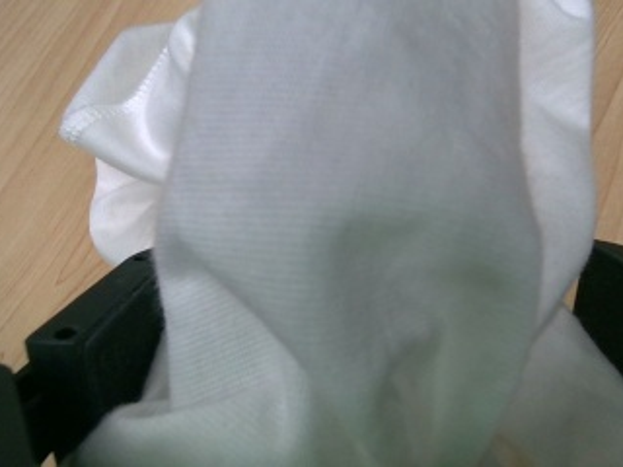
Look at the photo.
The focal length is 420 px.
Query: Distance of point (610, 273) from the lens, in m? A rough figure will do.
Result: 0.08 metres
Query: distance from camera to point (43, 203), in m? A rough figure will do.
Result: 0.21 metres
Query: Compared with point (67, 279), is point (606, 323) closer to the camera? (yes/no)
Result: yes
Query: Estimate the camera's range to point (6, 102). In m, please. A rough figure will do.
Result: 0.24 metres
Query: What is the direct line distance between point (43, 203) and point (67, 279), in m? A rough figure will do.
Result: 0.04 metres
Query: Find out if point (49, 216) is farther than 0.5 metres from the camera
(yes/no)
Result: no
